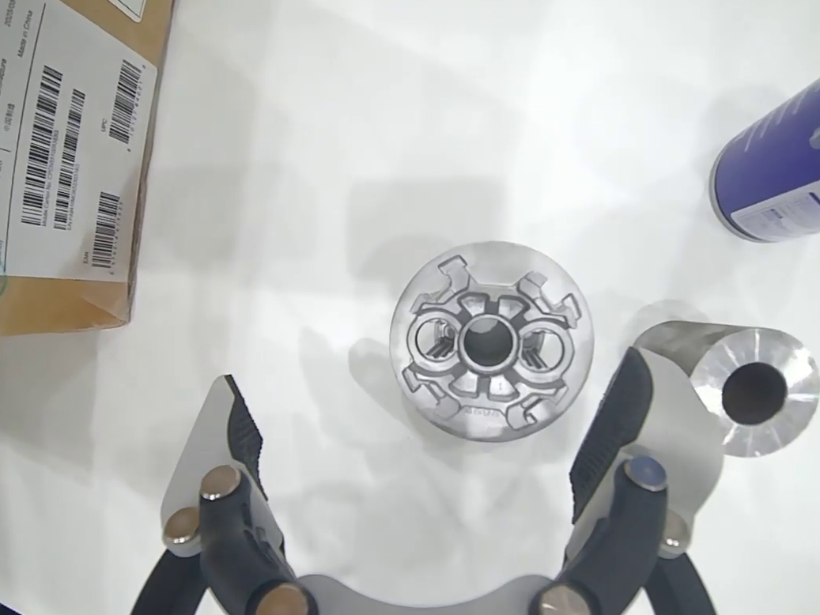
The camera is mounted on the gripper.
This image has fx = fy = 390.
grip width for the metal hub at <489, 359>	5.7 cm.
the box at <58, 11>–the metal hub at <489, 359> distance	20.4 cm.
